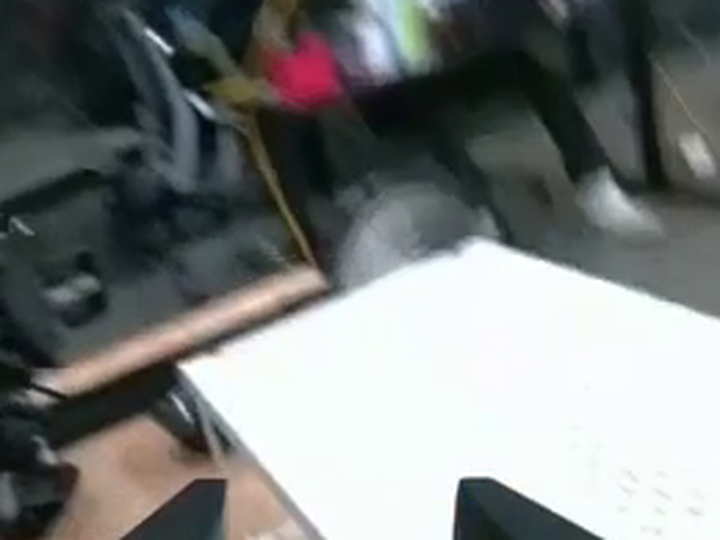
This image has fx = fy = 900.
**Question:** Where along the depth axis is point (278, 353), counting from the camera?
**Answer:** 51.5 centimetres

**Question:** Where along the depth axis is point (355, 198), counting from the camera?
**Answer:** 232.7 centimetres

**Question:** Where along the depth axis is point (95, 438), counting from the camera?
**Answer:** 77.1 centimetres

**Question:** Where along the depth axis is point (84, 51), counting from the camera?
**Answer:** 337.6 centimetres

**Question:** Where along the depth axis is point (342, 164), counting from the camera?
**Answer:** 281.9 centimetres

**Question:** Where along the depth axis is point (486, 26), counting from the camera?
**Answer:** 257.3 centimetres

